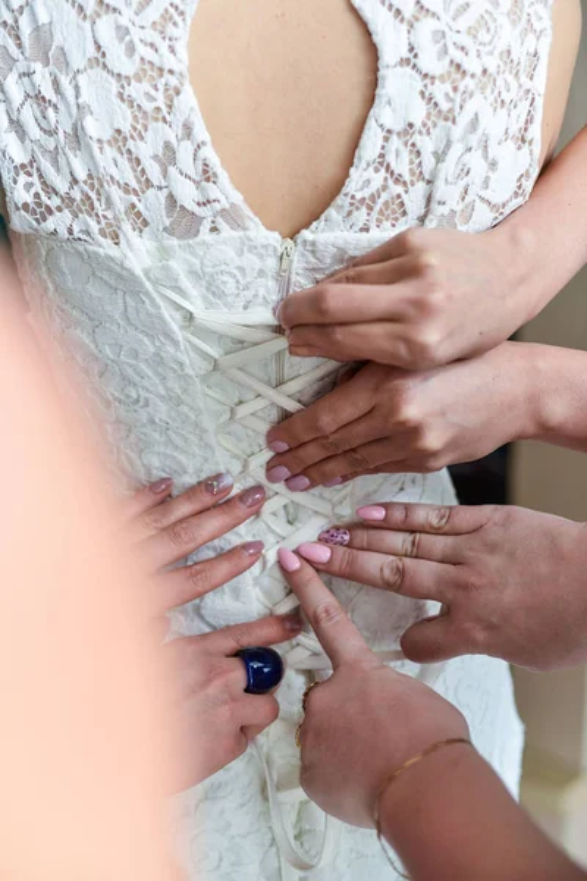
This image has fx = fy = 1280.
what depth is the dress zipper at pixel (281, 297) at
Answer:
0.686 metres
